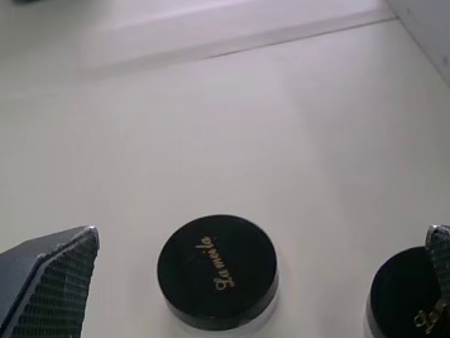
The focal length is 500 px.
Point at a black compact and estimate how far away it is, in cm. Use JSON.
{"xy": [216, 265], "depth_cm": 20.4}
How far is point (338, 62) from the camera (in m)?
0.319
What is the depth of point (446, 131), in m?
0.268
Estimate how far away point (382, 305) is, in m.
0.188
